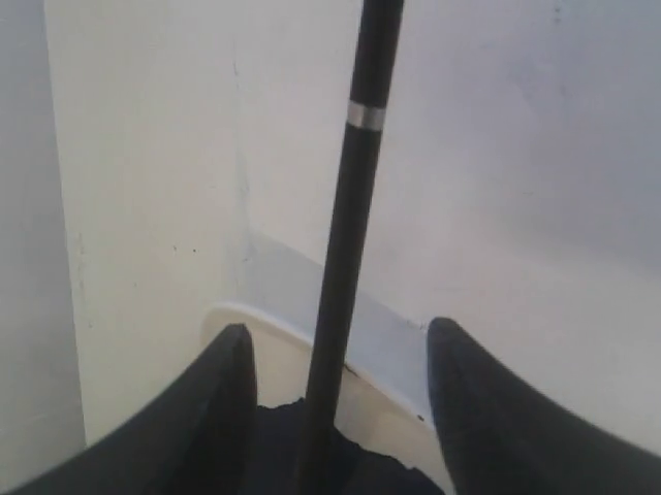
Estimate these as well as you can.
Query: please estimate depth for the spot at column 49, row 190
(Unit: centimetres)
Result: 50.6
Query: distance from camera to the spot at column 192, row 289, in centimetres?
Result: 29.7
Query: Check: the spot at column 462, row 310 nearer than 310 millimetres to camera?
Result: yes
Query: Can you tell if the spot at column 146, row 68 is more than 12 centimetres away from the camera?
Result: yes
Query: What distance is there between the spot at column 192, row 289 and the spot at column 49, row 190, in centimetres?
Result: 29.6
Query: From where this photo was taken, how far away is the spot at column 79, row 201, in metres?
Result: 0.408
